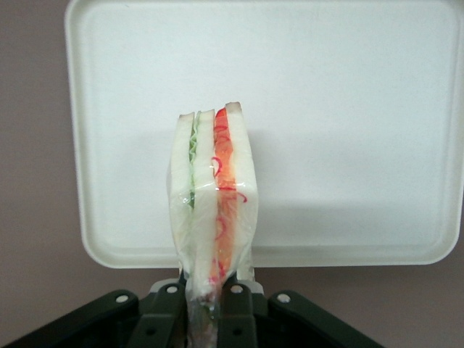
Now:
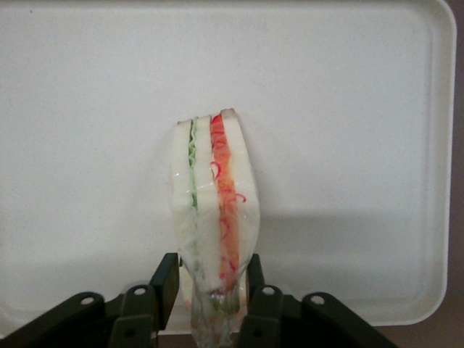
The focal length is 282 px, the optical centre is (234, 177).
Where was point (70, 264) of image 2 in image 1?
[155, 212]
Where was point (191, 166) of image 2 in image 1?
moved
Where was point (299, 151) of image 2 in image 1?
[341, 122]
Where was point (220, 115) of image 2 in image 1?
moved
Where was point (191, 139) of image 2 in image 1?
moved
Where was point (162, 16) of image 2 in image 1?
[233, 8]
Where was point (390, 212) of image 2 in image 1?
[415, 173]
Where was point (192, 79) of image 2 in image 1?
[256, 62]
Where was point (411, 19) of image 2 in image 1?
[442, 9]
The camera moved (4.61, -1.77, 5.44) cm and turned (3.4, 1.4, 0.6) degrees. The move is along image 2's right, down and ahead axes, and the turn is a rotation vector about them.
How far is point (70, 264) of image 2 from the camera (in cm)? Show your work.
Same point in image 1: (155, 212)
Lens distortion: small
With the camera's turn undone = (155, 212) rotated by (-3.4, -1.4, -0.6) degrees = (147, 230)
Parallax in x = 147 - 70 = 77 px
Pixels from centre = 147 - 234 = -87 px
Depth = (focal length * move right - pixels from centre * move ahead) / parallax = (282 * 4.61 - (-87) * 5.44) / 77 = (1300.02 - (-473.28)) / 77 = 1773.3 / 77 = 23.0 cm
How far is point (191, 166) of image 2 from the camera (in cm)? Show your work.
Same point in image 1: it moved, so can't triangulate
Estimated depth ~ 17.3 cm
